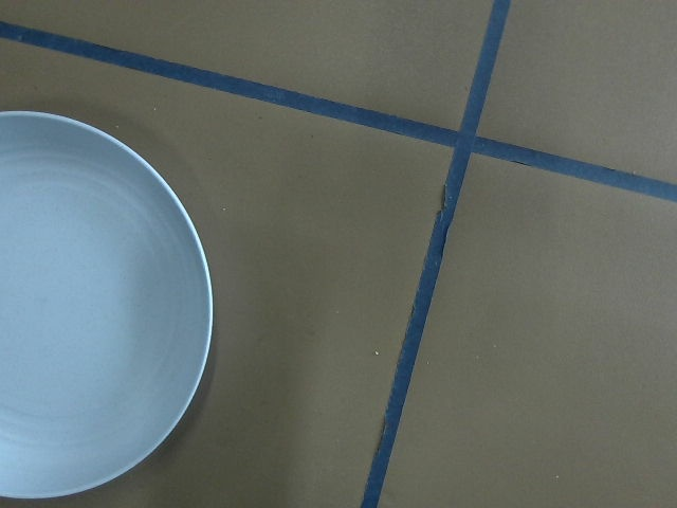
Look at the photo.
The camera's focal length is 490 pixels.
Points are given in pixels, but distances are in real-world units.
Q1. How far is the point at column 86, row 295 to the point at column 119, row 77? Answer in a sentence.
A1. The distance is about 0.139 m.

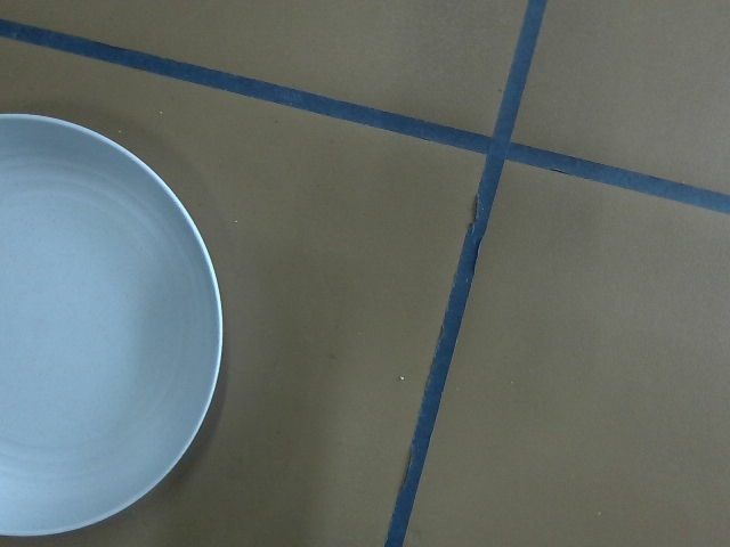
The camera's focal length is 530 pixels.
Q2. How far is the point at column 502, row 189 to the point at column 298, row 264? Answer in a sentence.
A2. The distance is about 0.125 m.

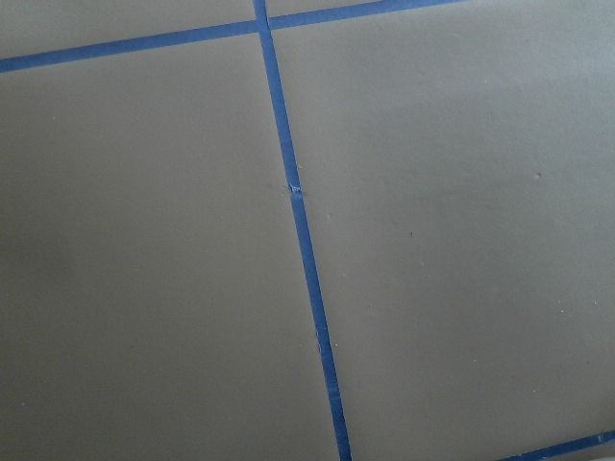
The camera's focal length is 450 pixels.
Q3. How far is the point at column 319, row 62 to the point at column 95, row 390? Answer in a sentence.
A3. The distance is about 0.311 m.

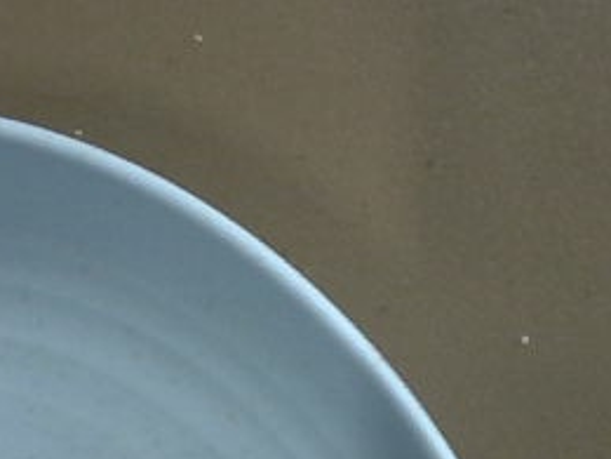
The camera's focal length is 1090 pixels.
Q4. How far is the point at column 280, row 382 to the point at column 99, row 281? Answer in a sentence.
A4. The distance is about 0.033 m.

